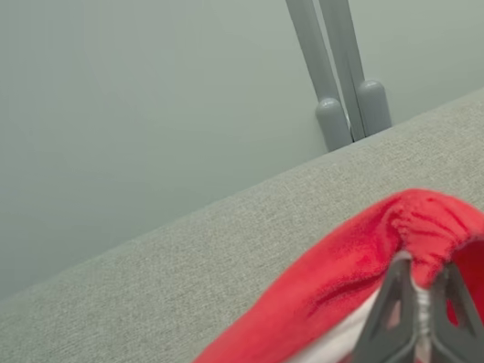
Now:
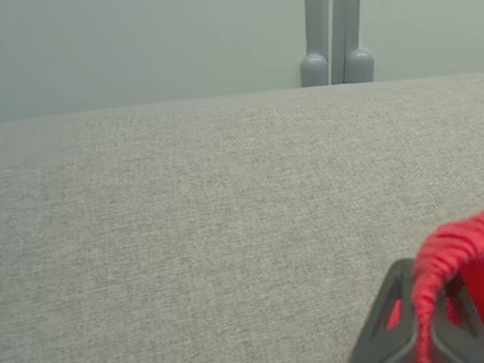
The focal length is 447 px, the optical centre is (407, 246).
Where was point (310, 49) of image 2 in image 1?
[320, 95]
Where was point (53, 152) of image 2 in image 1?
[110, 303]
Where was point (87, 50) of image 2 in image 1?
[123, 159]
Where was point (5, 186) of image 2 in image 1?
[77, 351]
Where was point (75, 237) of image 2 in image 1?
out of view
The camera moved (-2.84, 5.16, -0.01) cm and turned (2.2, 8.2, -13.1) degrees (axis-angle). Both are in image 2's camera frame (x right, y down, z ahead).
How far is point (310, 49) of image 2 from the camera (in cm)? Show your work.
In image 1: (320, 95)
Lens distortion: small
With the camera's turn undone = (320, 95) rotated by (-2.2, -8.2, 13.1) degrees = (289, 86)
Disparity in y = 86 − 49 = 37 px
Pixels from centre = 86 − 246 = -160 px
Depth = (focal length × move down − pixels from centre × move ahead) / disparity = (447 × 5.16 − (-160) × (-0.01)) / 37 = (2306.52 − 1.6) / 37 = 2304.92 / 37 = 62.3 cm
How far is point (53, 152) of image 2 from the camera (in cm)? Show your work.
In image 1: (110, 303)
Lens distortion: too large to triangulate
Depth by eye ≈ 24.8 cm
